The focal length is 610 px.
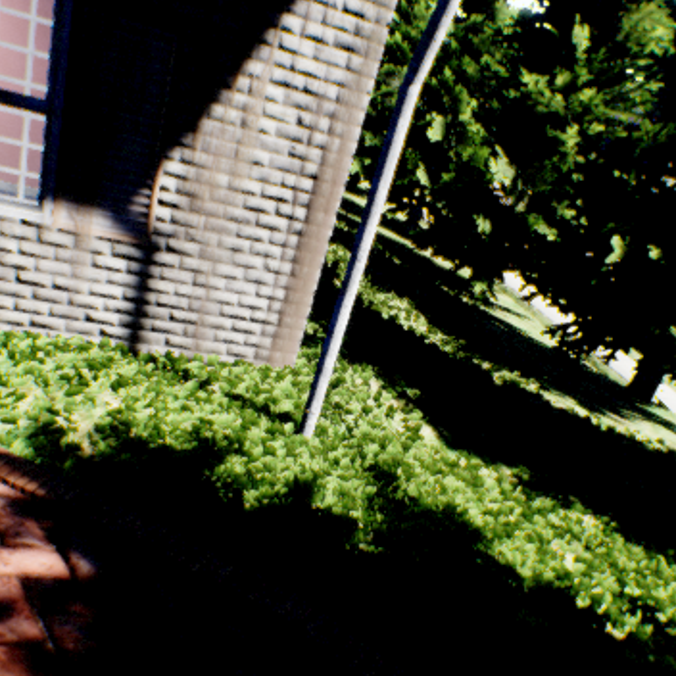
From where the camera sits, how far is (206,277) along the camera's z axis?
4.98 m

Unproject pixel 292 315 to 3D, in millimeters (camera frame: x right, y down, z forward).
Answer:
(-390, -185, 5311)

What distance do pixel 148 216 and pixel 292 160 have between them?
3.84ft

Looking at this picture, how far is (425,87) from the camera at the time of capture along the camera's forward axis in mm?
17693

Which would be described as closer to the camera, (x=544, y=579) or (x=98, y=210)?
(x=544, y=579)

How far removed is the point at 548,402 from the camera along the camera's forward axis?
783 cm

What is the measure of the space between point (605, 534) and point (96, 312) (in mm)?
4517

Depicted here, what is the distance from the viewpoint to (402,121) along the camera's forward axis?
3653mm

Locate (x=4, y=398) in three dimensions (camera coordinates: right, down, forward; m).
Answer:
(-2.20, 0.40, 4.08)

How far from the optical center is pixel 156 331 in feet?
16.7

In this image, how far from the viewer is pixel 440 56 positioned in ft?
56.2

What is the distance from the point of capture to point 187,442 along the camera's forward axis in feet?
13.6

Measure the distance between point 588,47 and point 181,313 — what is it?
11.7 meters

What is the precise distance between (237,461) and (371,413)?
167 cm

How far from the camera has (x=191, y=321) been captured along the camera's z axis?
16.8ft

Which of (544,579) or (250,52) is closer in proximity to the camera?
(544,579)

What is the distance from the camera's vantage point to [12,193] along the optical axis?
8.03 meters

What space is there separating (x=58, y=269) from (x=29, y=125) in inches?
163

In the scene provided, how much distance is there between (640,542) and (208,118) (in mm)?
4819

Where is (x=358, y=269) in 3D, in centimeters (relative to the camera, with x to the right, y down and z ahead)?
(13, -44, 401)

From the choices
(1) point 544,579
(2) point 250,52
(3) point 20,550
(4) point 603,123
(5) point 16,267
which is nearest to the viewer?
(3) point 20,550

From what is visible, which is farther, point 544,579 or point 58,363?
point 58,363

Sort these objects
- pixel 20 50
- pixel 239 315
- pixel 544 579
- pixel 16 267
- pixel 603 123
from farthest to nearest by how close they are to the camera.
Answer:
pixel 603 123 > pixel 20 50 > pixel 239 315 > pixel 16 267 > pixel 544 579
